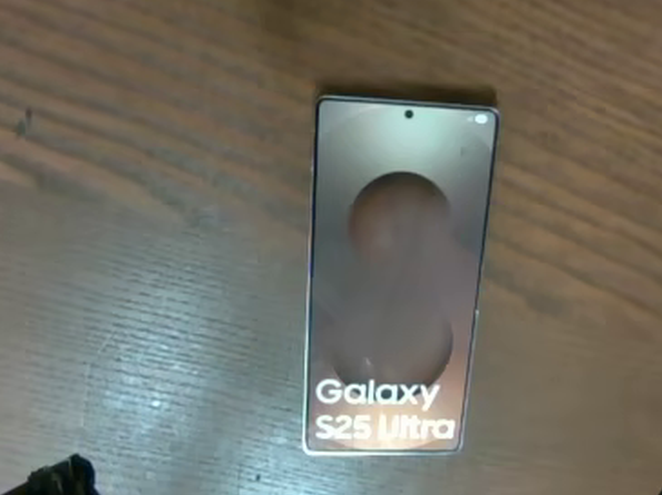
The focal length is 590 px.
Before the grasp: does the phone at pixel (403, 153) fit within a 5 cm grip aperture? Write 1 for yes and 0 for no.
0

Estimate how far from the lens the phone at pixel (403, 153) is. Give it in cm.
24.3 cm

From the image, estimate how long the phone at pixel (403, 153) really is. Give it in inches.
6.3 in

